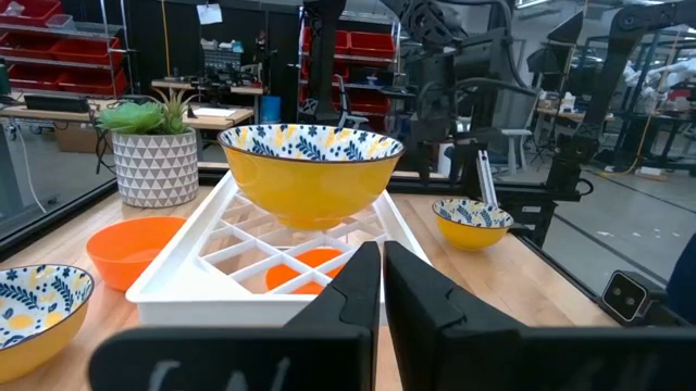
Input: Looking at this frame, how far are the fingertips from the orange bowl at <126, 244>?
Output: 43.2 centimeters
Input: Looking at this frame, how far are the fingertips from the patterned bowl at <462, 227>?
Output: 42.5 centimeters
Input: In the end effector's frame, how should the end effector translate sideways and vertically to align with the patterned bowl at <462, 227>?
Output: right by 14.9 centimeters / down by 15.6 centimeters
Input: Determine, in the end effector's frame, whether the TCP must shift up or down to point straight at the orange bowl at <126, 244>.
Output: down
